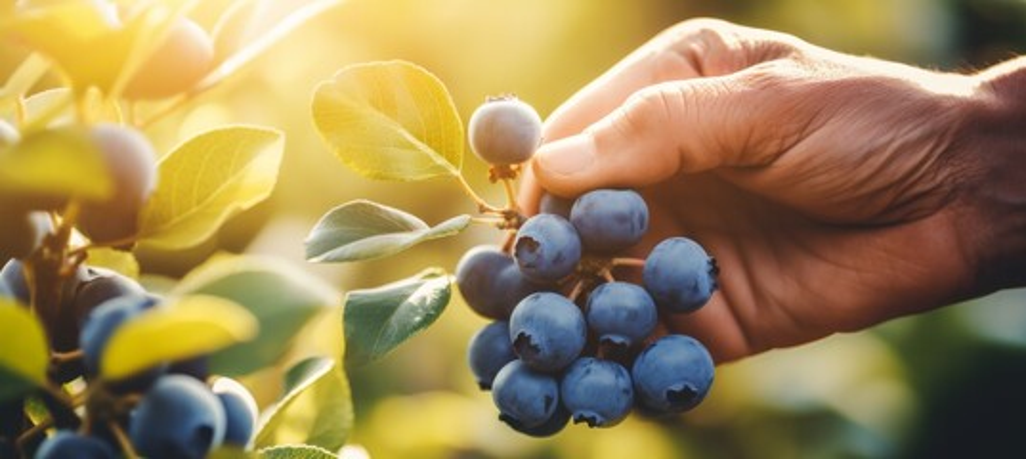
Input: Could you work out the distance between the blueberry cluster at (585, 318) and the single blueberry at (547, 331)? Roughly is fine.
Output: 18 mm
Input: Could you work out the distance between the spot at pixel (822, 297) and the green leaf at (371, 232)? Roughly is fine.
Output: 231 mm
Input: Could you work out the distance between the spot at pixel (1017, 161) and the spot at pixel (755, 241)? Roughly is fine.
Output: 94 mm
